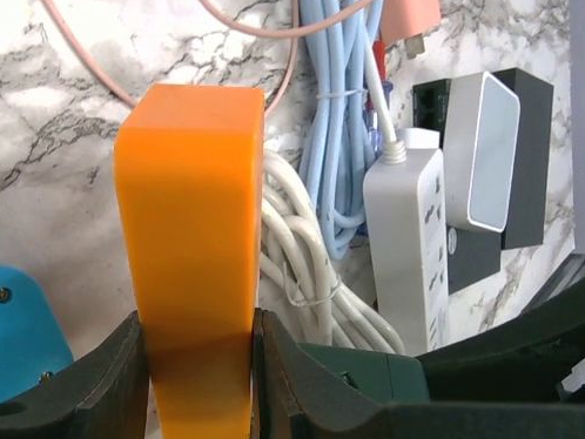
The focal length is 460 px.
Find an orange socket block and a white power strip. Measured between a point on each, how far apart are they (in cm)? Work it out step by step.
Orange socket block: pixel (189, 146), depth ≈ 9.8 cm
White power strip: pixel (405, 211), depth ≈ 25.3 cm
Difference in the image plane ≈ 10.7 cm
Depth difference = 25.3 - 9.8 = 15.5 cm
Straight-line distance = √(difference in the image plane² + depth difference²) = √(10.7² + 15.5²) = 18.8 cm
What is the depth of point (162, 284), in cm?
11.6
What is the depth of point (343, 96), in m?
0.25
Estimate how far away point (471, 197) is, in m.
0.31
